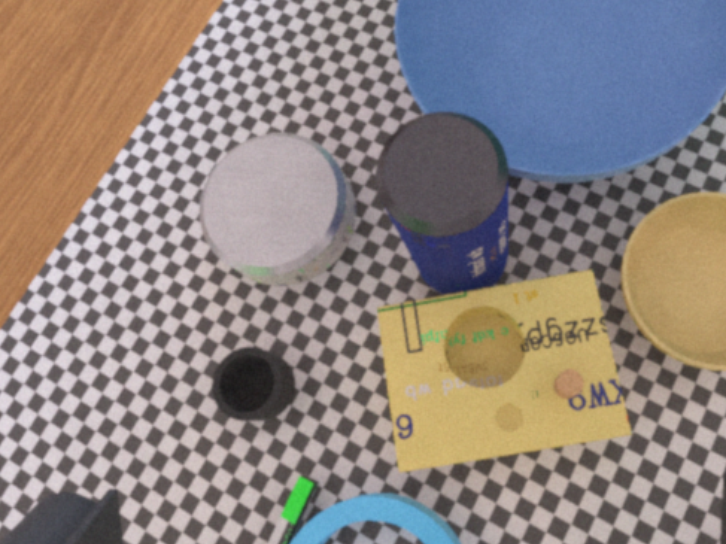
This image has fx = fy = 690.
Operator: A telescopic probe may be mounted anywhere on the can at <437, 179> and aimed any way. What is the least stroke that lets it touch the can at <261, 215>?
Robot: 3.8 cm
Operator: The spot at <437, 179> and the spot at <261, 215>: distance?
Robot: 14.7 cm
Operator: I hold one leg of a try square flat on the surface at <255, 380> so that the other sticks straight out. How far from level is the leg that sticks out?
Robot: 90 deg
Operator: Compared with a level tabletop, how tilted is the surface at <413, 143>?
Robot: 0 deg
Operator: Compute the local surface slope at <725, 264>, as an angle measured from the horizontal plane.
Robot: 0 deg
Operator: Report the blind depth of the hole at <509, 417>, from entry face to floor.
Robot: 0.3 cm
